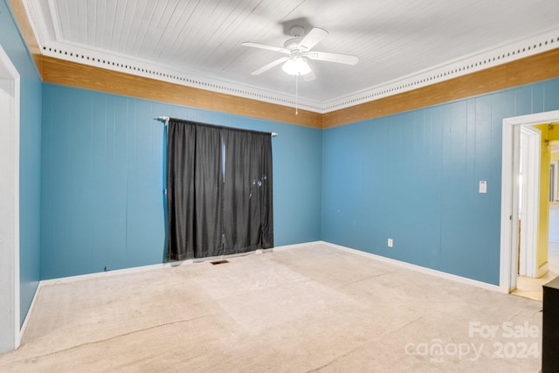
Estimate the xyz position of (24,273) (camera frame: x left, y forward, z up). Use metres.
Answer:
(2.15, 2.36, -0.74)

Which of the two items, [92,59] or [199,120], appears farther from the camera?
[199,120]

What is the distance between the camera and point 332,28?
2.81 metres

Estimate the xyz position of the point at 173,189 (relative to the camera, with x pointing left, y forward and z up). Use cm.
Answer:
(151, 396, -4)

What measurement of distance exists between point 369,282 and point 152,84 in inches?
153

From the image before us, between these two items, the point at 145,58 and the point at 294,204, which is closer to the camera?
the point at 145,58

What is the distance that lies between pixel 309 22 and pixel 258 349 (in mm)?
2895

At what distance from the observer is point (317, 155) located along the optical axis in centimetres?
557

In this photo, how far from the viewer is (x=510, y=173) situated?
10.3ft

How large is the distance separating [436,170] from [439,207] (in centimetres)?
50

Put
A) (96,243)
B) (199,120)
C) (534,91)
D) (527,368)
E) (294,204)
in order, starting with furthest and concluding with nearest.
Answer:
(294,204) → (199,120) → (96,243) → (534,91) → (527,368)

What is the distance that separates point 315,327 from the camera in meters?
2.37

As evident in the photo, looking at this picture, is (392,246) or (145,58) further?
(392,246)

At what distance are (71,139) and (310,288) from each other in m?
3.35

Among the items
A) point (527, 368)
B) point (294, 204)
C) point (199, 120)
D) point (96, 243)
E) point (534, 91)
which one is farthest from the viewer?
point (294, 204)

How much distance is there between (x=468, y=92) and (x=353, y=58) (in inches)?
71.1

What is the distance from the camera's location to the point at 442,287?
10.8 ft

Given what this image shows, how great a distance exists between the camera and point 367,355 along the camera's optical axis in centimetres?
199

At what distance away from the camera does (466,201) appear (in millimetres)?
3490

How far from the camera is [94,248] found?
349 cm

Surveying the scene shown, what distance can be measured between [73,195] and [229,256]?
2270 mm

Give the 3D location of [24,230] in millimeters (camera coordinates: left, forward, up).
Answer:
(2175, 2385, -373)

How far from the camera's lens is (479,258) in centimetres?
337
